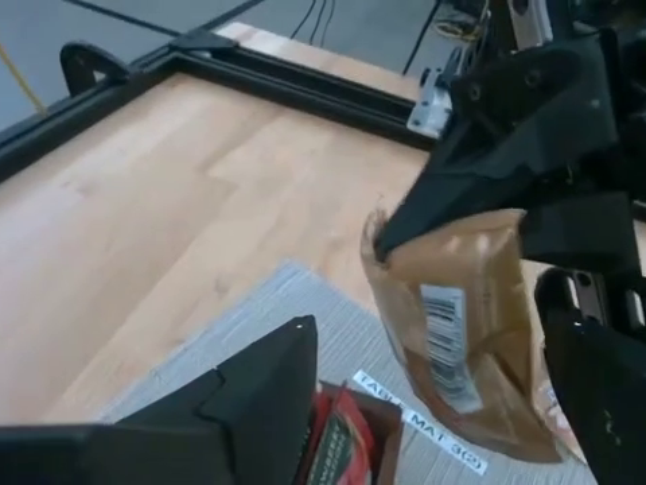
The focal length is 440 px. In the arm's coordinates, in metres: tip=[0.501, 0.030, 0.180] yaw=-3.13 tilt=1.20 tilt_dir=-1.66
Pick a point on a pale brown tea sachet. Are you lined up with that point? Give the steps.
Pale brown tea sachet: pixel (458, 336)
Going straight down, the gripper lands at: (424, 329)
Error right in the image ≈ 0.009 m
Error up in the image ≈ -0.001 m
Image right, in the arm's axes = (cos(yaw), sin(yaw)) = (cos(-3.13), sin(-3.13)) = (-1.000, -0.012)
Image up, in the arm's axes = (-sin(yaw), cos(yaw)) = (0.012, -1.000)
Move = error right × image right + error up × image up = 0.009 × (-1.000, -0.012) + (-0.001) × (0.012, -1.000) = (-0.009, 0.001) m
Target = tip + move = (0.501, 0.030) + (-0.009, 0.001) = (0.492, 0.031) m
Distance to move = √((-0.009)² + 0.001²) = 0.009 m
Lined up (within 0.02 m)? 0.009 < 0.02, so yes
